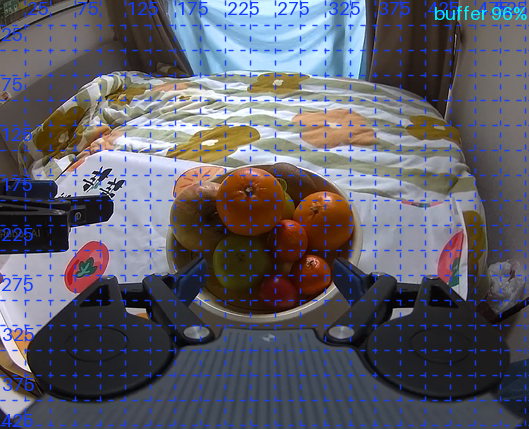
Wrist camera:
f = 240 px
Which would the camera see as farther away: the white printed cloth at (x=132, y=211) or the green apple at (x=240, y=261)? the white printed cloth
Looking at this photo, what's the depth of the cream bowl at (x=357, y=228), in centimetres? 23.1cm
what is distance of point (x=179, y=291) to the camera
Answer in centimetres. 9.9cm
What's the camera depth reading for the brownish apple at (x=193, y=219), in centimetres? 21.8cm
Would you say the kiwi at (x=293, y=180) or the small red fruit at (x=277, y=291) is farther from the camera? the kiwi
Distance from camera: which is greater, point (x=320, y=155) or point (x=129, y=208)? point (x=320, y=155)
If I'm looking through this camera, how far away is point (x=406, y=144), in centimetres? 68.5cm
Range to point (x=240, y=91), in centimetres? 107.6cm
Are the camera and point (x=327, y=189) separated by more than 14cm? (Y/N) Y
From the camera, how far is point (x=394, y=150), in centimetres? 67.3cm
